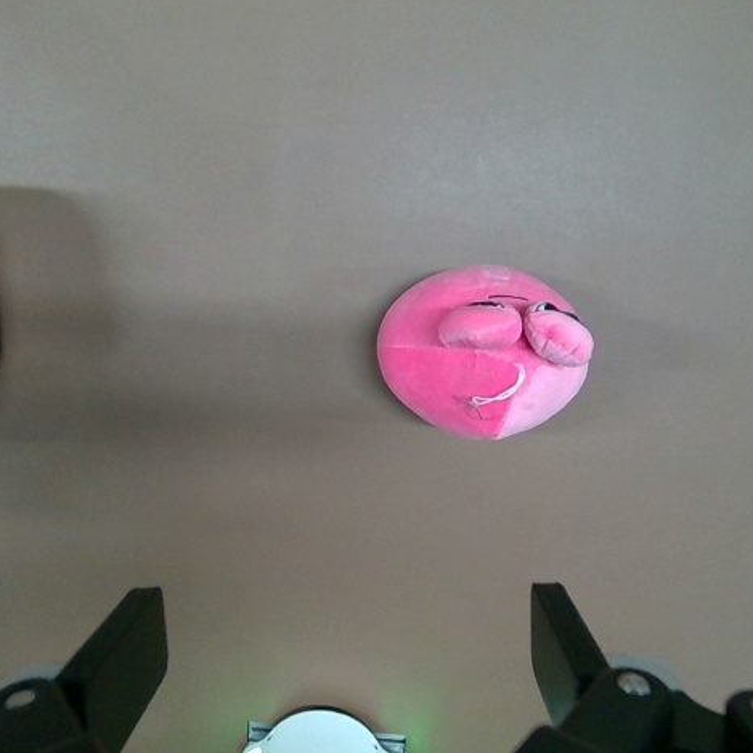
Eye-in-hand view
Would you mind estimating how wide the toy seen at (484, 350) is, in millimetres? 162 mm
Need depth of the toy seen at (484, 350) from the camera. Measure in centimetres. 47.7 cm
